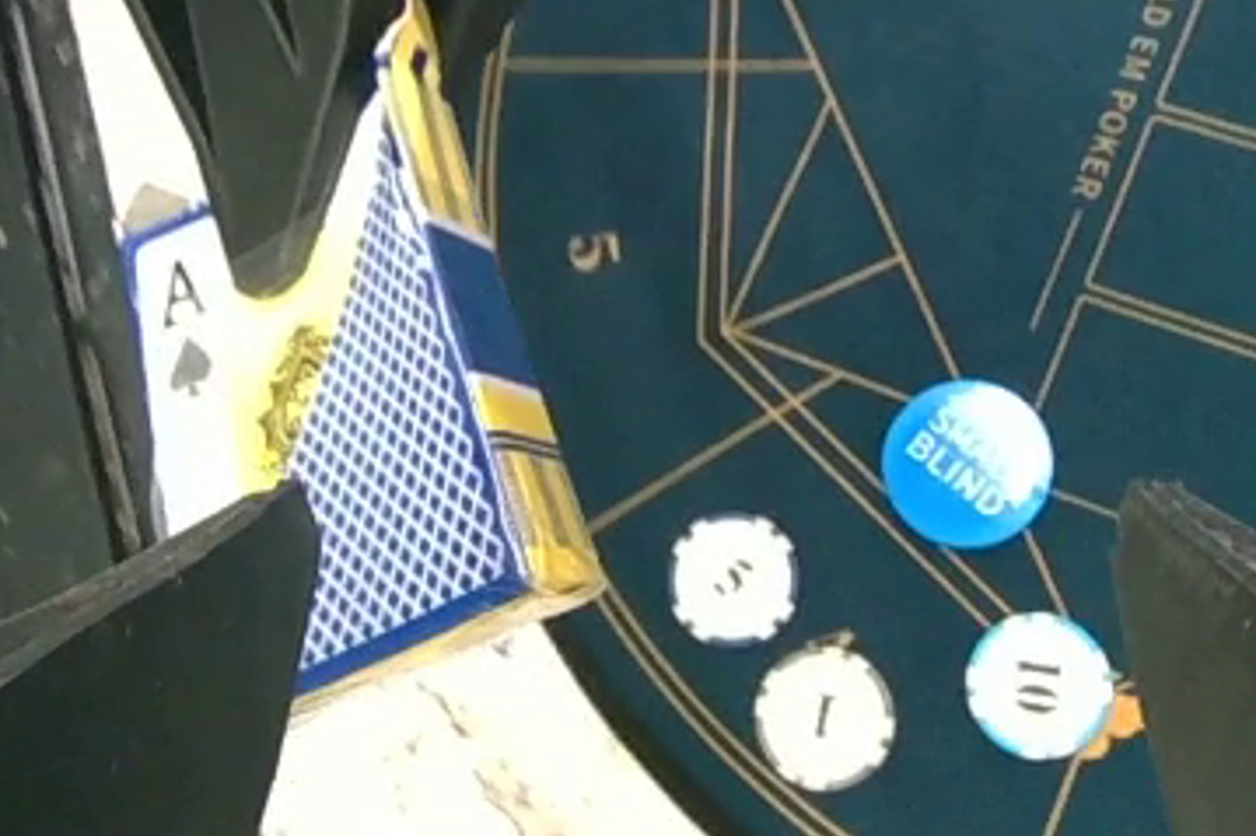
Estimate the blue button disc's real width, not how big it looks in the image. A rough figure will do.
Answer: To fit around the blue button disc, the fingers should spread 49 mm.
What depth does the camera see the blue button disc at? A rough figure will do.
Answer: The blue button disc has a depth from the camera of 405 mm.
